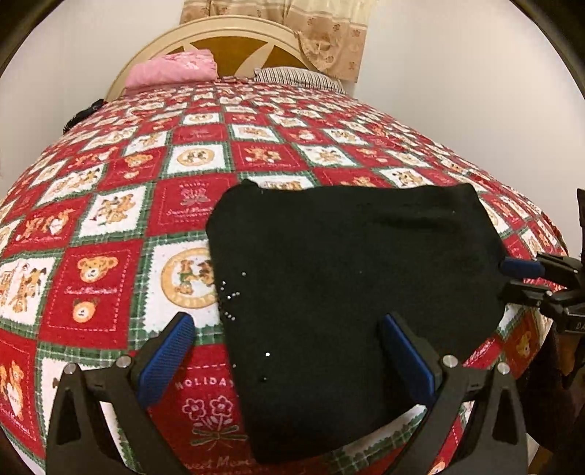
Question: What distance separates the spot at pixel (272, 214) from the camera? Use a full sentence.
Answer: The camera sees the spot at pixel (272, 214) at a depth of 15.1 cm.

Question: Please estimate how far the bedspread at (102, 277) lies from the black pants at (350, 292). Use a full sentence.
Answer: The bedspread at (102, 277) and the black pants at (350, 292) are 17.6 cm apart.

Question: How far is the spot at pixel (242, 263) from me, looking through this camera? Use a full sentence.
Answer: The z-distance from the camera to the spot at pixel (242, 263) is 12.7 cm.

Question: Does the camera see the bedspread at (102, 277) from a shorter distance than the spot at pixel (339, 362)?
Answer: no

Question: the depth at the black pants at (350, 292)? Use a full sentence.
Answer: Measured from the camera, the black pants at (350, 292) is 12.4 cm away.

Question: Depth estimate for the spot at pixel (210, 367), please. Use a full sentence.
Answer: Measured from the camera, the spot at pixel (210, 367) is 10.4 cm away.

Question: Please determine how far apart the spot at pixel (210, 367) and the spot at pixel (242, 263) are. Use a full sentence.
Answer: Going straight from the spot at pixel (210, 367) to the spot at pixel (242, 263) covers 6.2 cm.

